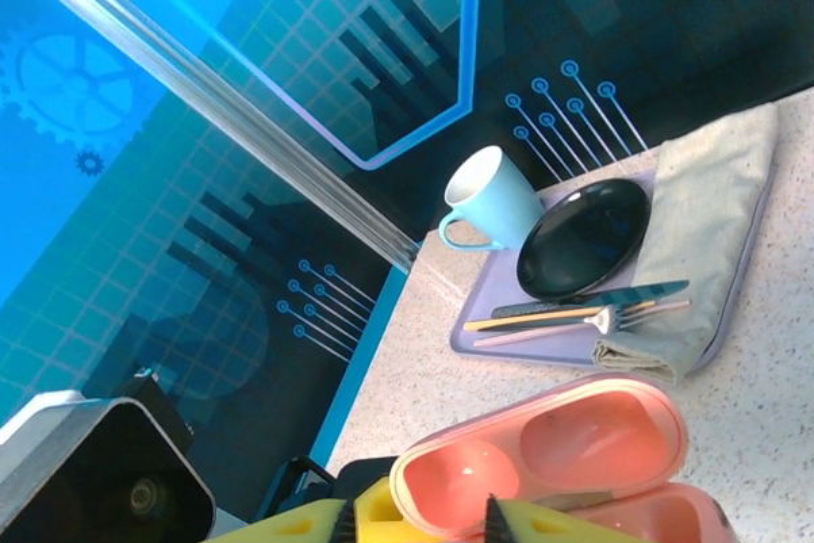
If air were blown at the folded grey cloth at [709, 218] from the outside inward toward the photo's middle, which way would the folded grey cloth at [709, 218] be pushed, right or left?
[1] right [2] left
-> [2] left
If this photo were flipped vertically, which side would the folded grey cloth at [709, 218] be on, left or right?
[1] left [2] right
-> [2] right
